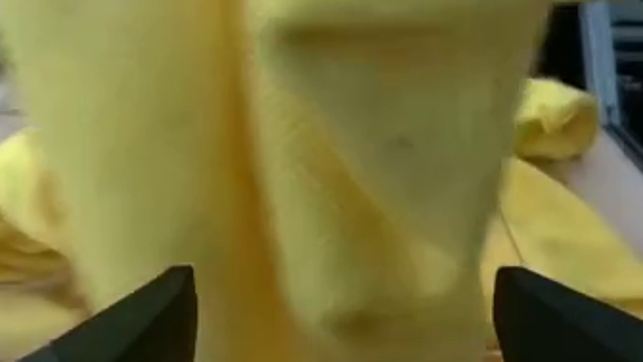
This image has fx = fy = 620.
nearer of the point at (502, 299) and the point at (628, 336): the point at (628, 336)
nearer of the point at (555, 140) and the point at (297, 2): the point at (297, 2)
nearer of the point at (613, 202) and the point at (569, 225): the point at (569, 225)
